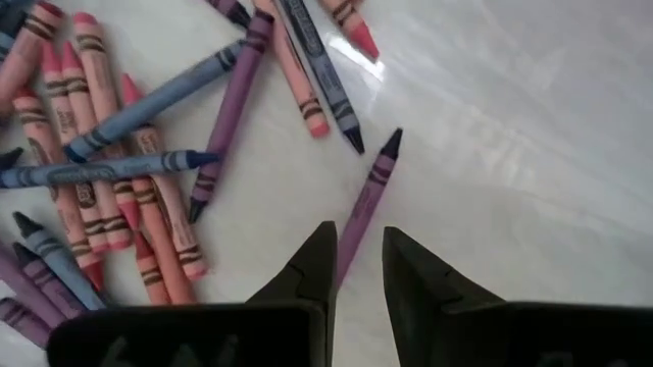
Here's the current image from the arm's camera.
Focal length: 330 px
**Question:** I want to know how far the surface at [415, 277] is from the camera.
**Answer:** 7.4 cm

**Question:** So how far away from us is the surface at [454, 285] in this picture?
**Answer:** 6.6 cm

**Question:** Is the surface at [297, 137] out past 30 cm from the camera? Return a boolean.
**Answer:** false

**Question:** The surface at [454, 53] or the surface at [464, 349], farther from camera?
**Answer:** the surface at [454, 53]

**Question:** For this image, determine the depth of the surface at [27, 180].
**Answer:** 13.6 cm

**Question:** How far is the surface at [351, 84] from where the picture was taken?
**Answer:** 13.5 cm

